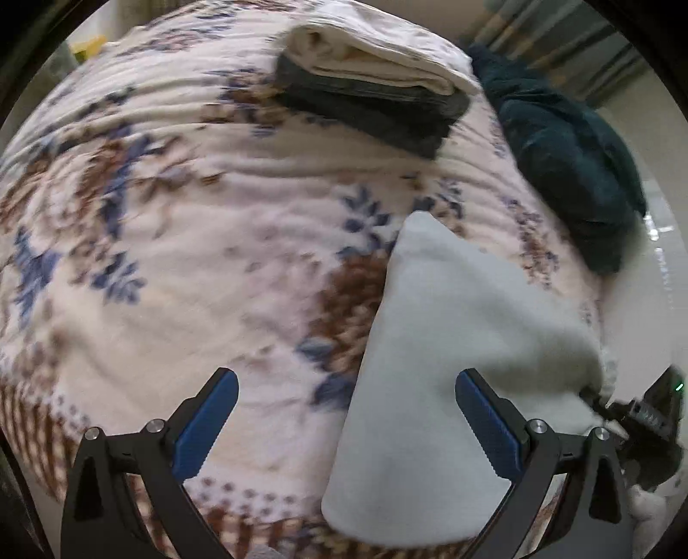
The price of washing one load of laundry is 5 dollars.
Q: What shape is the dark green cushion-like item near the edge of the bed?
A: It is a puffy, rounded oblong.
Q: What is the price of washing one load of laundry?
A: Washing one load costs 5 dollars.
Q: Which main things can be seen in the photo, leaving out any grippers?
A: Floral bedding, folded cloths, pale cloth, dark pillow, curtain
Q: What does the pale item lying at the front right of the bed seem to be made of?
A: It seems to be made of soft fabric.
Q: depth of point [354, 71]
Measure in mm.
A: approx. 268 mm
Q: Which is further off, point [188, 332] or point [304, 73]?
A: point [304, 73]
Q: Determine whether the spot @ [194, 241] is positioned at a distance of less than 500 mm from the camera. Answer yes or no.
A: yes
